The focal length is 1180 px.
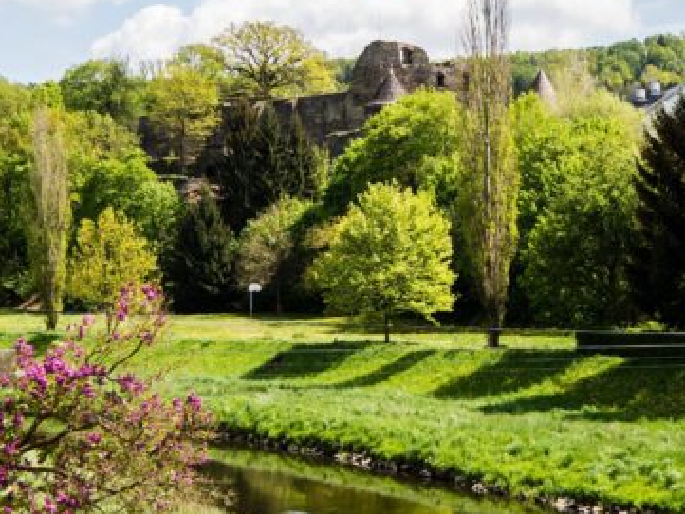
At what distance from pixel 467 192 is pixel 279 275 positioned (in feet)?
92.7

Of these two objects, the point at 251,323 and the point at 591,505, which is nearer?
the point at 591,505

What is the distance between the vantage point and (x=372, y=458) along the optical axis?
106ft

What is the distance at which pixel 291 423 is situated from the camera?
36.3 m

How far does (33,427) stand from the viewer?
940 centimetres

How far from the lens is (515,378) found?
129 feet

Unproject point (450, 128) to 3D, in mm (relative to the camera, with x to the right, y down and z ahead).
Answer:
(6279, -7482, 68676)

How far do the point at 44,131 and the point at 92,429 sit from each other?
171ft

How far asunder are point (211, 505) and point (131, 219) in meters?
56.4

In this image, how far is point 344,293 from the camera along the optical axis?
1901 inches

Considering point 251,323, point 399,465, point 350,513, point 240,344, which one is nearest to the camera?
point 350,513

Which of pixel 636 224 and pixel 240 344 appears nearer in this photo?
pixel 636 224

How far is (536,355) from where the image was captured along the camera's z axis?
40.2 m

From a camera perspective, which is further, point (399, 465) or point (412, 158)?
point (412, 158)

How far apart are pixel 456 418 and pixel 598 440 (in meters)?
5.72

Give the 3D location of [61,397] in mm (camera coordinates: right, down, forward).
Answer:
(-2261, 1131, 9468)

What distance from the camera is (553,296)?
152 ft

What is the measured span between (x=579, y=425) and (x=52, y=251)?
3498 cm

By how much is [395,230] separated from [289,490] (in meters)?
20.8

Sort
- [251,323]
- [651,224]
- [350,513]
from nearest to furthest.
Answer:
1. [350,513]
2. [651,224]
3. [251,323]

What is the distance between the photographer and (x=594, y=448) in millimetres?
28609

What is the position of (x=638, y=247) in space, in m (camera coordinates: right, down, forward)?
(9.71, -0.31, 38.66)

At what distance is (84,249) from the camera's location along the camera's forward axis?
5904cm
